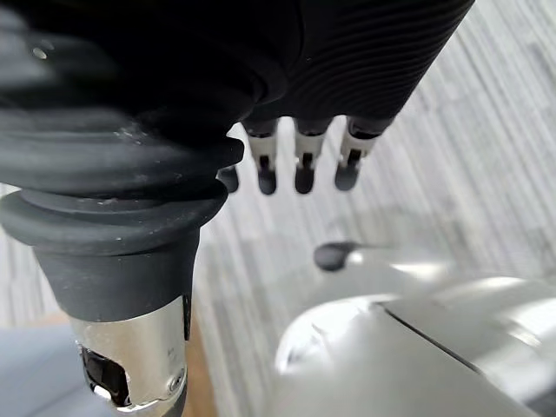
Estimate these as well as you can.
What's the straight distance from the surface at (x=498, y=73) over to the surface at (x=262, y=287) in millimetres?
Around 697 millimetres.
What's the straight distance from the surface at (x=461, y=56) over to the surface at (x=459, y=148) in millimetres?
Around 214 millimetres.
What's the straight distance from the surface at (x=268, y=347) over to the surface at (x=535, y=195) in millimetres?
Around 641 millimetres.
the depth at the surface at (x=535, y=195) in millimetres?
Around 523 millimetres.
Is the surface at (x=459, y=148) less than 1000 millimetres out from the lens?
Yes.
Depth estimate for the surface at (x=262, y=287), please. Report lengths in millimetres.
Around 604 millimetres.
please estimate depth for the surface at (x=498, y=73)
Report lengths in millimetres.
Around 557 millimetres.
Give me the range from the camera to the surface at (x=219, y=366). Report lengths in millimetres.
Around 618 millimetres.
